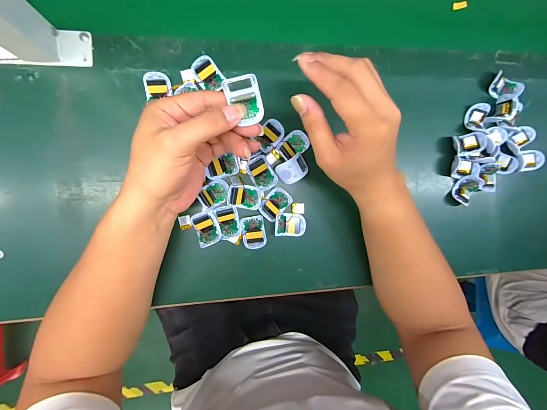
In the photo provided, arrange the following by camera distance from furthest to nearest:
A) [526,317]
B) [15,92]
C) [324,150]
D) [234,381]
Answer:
[526,317] > [234,381] > [15,92] > [324,150]

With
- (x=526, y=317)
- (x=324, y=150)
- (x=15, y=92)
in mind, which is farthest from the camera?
(x=526, y=317)

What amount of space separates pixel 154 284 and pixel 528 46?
34.28 inches

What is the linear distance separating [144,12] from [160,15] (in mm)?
21

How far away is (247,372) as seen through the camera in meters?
0.382

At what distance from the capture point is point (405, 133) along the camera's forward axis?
15.19 inches

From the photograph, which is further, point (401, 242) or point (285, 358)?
point (285, 358)

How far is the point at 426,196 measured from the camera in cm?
39.4

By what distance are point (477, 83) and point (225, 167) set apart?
393mm

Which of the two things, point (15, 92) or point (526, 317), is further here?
point (526, 317)

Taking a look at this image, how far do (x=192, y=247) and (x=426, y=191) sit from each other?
34.4cm

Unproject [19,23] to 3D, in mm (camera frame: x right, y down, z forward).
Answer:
(-239, -171, 253)

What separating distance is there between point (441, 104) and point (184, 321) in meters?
0.546

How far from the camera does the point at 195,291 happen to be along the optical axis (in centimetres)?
35.6

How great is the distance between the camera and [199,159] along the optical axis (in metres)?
0.276

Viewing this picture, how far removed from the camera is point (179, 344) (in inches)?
19.64

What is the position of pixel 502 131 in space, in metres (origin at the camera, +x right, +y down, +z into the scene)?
(0.336, -0.108, 0.393)

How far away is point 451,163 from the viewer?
0.391 metres

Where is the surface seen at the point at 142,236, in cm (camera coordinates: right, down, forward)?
(-12.2, 2.9, 24.9)

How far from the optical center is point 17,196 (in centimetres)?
31.9

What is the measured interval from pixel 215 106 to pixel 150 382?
125.0cm

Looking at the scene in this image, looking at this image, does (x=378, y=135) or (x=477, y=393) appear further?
(x=477, y=393)

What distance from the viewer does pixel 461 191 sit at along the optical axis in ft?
1.295
